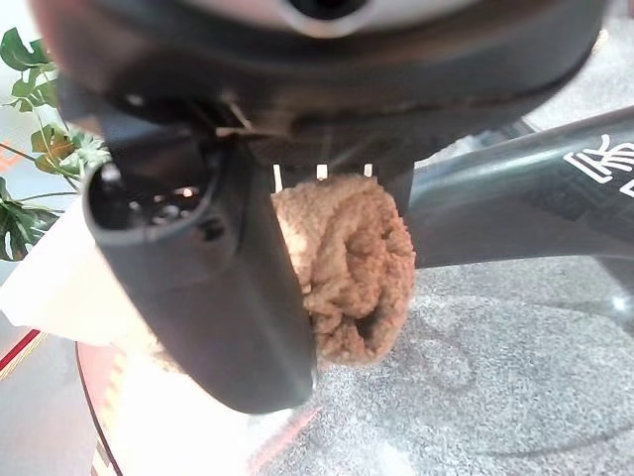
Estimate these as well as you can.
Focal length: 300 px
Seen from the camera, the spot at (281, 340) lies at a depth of 7.1 cm.
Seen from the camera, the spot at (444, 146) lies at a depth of 6.4 cm.
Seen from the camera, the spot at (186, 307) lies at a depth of 6.0 cm.
